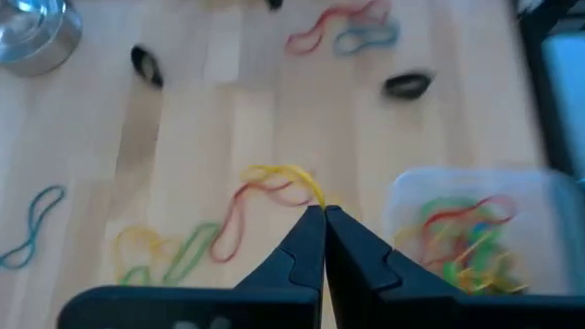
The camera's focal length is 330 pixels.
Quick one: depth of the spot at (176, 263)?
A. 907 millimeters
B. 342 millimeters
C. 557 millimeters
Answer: B. 342 millimeters
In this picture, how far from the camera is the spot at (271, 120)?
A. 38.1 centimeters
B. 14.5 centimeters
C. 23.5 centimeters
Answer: A. 38.1 centimeters
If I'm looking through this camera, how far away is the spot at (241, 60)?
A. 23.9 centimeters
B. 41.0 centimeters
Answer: B. 41.0 centimeters
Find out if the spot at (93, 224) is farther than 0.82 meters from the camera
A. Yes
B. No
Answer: B. No
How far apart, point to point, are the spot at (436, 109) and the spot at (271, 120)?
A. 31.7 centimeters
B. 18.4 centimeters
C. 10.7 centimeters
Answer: B. 18.4 centimeters
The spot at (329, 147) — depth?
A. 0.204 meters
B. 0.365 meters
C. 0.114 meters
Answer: B. 0.365 meters
